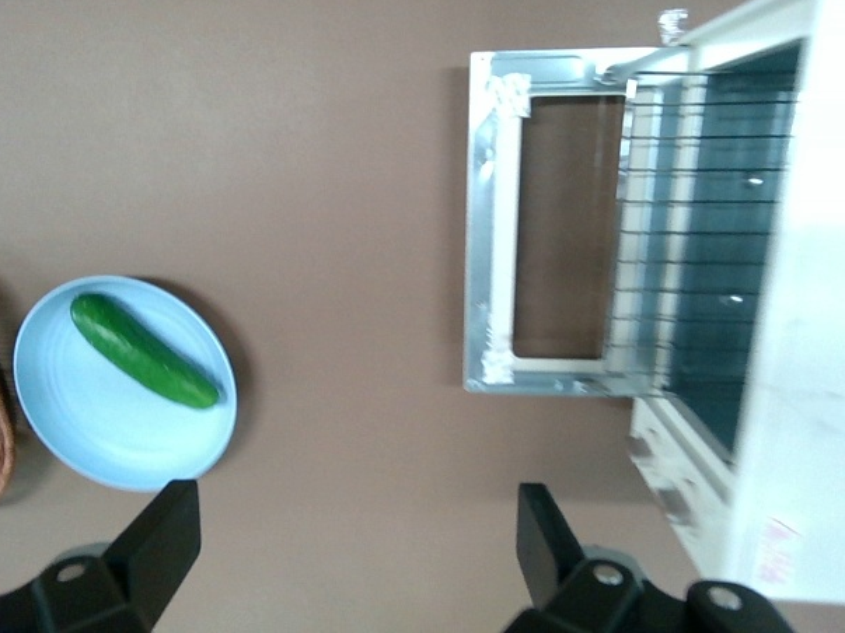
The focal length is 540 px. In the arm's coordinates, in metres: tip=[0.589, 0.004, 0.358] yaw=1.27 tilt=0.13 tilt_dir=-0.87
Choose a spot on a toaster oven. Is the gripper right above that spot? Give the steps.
Toaster oven: pixel (678, 286)
Going straight down, the gripper lands at: (420, 263)
Offset right in the image ≈ 0.213 m
Offset up in the image ≈ -0.012 m
Image right, in the arm's axes = (cos(yaw), sin(yaw)) = (cos(1.27), sin(1.27)) = (0.296, 0.955)
Image up, in the arm's axes = (-sin(yaw), cos(yaw)) = (-0.955, 0.296)
Move = offset right * image right + offset up * image up = 0.213 * (0.296, 0.955) + (-0.012) * (-0.955, 0.296) = (0.075, 0.200) m
New position = tip + move = (0.589, 0.004) + (0.075, 0.200) = (0.664, 0.204) m
Distance to move = sqrt(0.075^2 + 0.200^2) = 0.214 m
Lined up (within 0.02 m)? 0.214 >= 0.02, so no
